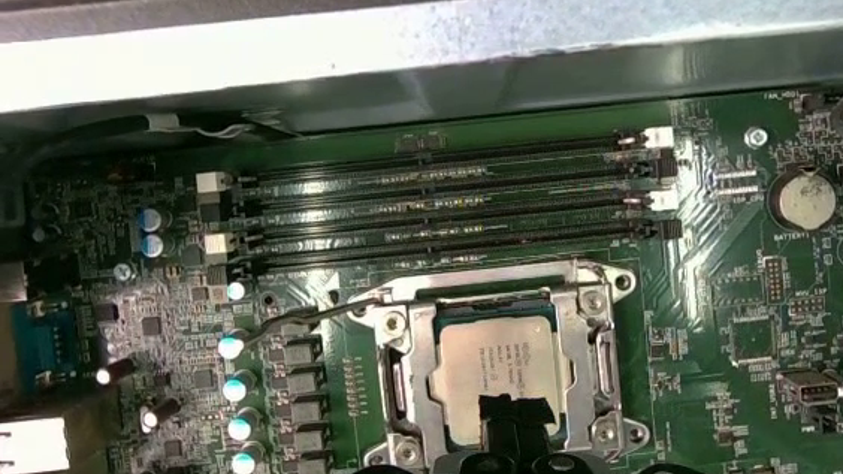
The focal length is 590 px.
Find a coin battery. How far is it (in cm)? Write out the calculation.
Pixel: (800, 196)
Edges: (767, 198), (837, 198)
Size in the image = 837 - 767 = 70 px
True size: about 2.3 cm
Distance from the camera = focal length * true size / size in the image = 590 * 2.3 / 70 = 19.4 cm
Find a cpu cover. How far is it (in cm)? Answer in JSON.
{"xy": [401, 353], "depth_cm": 20.7}
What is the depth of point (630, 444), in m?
0.21
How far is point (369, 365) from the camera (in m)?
0.21
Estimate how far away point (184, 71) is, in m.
0.06
